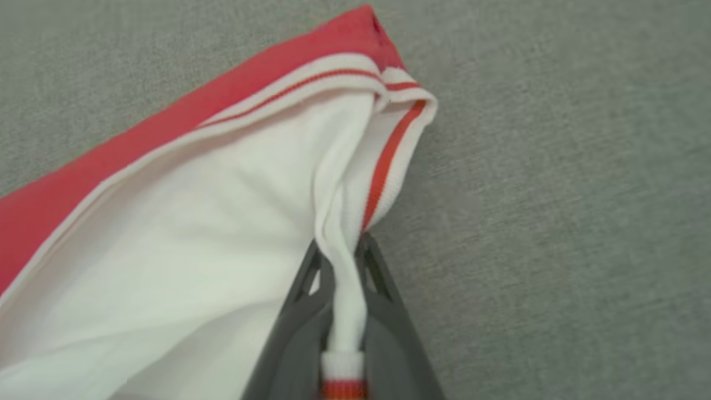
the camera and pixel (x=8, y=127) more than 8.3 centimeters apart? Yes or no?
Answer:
Yes.
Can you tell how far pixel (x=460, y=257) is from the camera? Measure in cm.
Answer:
It's roughly 12.8 centimeters from the lens.
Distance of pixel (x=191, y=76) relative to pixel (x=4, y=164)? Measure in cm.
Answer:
That's roughly 9.6 centimeters.
